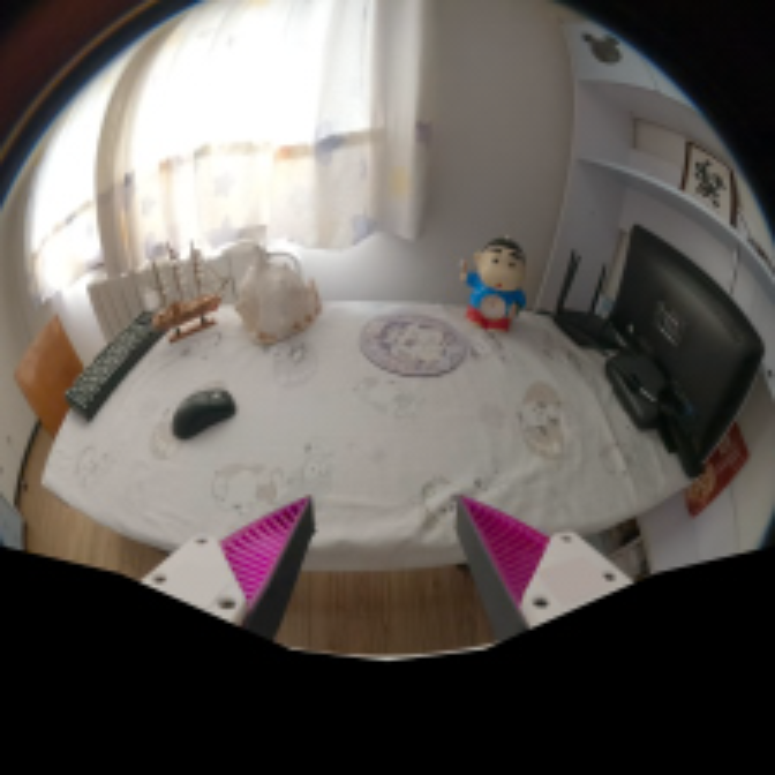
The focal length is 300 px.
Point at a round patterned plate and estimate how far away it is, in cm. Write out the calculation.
Position in the image: (413, 344)
Edges: (361, 345), (472, 345)
Apparent span = 472 - 361 = 111 px
Actual span ≈ 24.1 cm
Depth = focal length × actual span / apparent span = 300 × 24.1 / 111 = 65.1 cm
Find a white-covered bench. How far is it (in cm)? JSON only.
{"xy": [382, 434], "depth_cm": 46.1}
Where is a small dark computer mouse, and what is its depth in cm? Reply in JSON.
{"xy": [205, 413], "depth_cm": 42.6}
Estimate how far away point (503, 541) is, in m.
0.100
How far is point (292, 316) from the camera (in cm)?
60.1
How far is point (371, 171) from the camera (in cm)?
67.2
